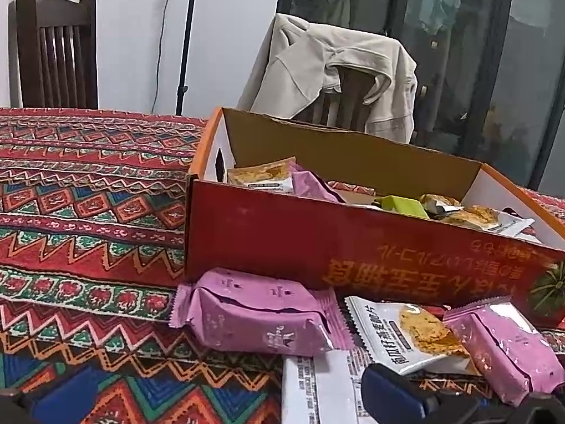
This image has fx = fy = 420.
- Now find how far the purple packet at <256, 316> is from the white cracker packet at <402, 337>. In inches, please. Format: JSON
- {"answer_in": 3.7}
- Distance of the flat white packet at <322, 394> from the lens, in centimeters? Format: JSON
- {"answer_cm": 18.2}
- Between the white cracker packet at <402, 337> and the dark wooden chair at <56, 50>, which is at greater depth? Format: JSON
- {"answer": "dark wooden chair"}
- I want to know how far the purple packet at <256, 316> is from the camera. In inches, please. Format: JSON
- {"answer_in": 7.8}
